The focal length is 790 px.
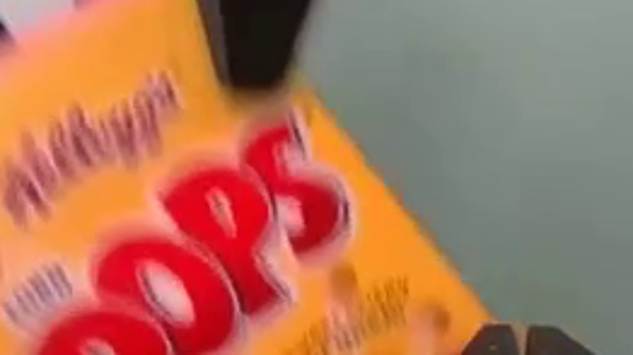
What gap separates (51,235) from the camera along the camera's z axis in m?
0.125

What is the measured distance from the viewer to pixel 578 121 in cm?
23.2

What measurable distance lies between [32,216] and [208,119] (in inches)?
1.18

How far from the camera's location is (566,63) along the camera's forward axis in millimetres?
251

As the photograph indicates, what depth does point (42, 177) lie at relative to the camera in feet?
0.410

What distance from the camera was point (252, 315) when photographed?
130mm

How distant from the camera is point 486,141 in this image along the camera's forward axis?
0.780 feet

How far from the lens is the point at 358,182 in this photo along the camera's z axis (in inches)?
5.39

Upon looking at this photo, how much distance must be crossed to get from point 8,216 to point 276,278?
4.1cm

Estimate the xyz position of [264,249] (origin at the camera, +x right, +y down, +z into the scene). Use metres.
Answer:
(-0.008, 0.012, 0.132)

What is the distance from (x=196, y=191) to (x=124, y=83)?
2.0cm

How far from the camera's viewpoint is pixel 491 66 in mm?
261

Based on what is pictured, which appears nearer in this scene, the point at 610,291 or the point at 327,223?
the point at 327,223

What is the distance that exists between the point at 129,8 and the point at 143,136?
0.81 inches

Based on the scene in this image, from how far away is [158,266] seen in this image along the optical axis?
129 millimetres

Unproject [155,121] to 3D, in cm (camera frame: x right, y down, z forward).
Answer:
(-2.5, -0.9, 13.0)

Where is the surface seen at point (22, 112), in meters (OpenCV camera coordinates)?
(-0.043, -0.009, 0.126)
